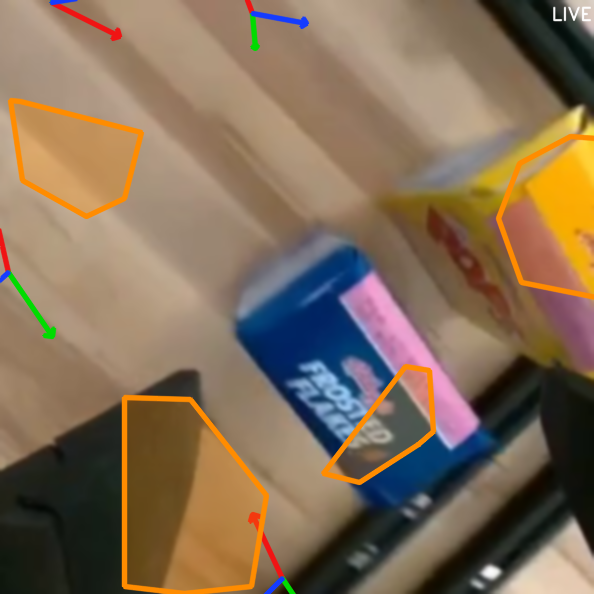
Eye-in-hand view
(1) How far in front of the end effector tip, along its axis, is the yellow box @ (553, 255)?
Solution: about 5.3 cm
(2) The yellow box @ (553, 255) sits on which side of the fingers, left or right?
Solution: right
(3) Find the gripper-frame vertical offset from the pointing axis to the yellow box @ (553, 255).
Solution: up 1.1 cm
